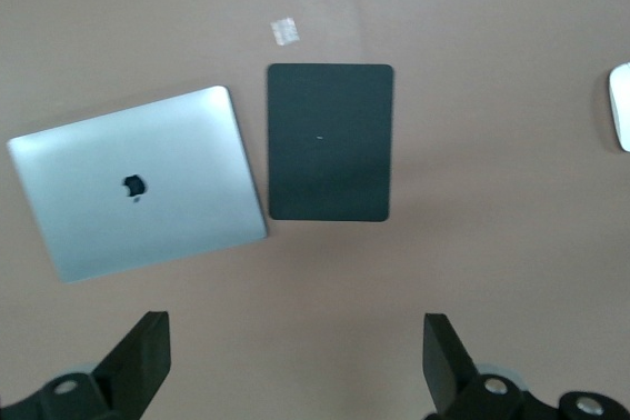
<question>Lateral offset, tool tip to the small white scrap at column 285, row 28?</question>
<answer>left by 1.6 in</answer>
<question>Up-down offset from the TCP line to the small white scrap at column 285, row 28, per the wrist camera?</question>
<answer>up by 7.6 in</answer>
